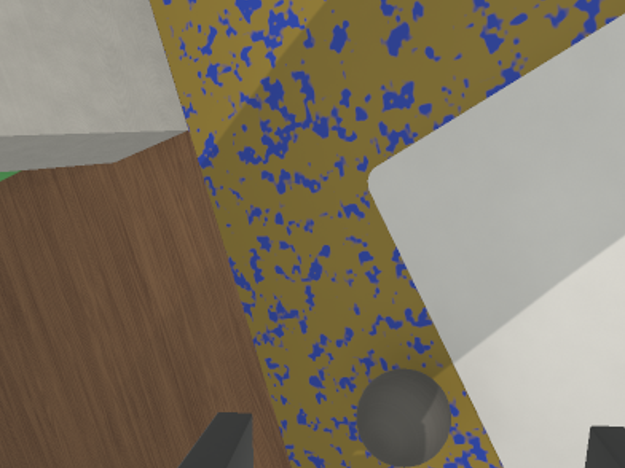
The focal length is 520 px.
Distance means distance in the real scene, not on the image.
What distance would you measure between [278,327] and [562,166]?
20.8 centimetres

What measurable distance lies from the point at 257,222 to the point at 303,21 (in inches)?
4.84

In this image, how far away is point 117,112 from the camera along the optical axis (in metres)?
1.42

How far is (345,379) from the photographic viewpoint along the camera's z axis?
0.33m

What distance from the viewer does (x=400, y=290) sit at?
292mm

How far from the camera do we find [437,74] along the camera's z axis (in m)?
0.26

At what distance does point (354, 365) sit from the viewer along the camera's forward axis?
32.2 cm

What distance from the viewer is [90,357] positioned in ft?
7.15

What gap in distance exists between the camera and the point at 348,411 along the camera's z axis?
1.091 ft

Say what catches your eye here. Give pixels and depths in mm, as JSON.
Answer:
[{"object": "ball", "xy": [404, 417], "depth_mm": 252}]

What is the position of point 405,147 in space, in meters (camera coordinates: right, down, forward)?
(0.049, -0.045, 0.274)

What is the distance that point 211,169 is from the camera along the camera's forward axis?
361 mm

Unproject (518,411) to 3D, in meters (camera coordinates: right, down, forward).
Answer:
(0.109, 0.095, 0.261)

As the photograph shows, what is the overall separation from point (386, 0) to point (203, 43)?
12.9cm
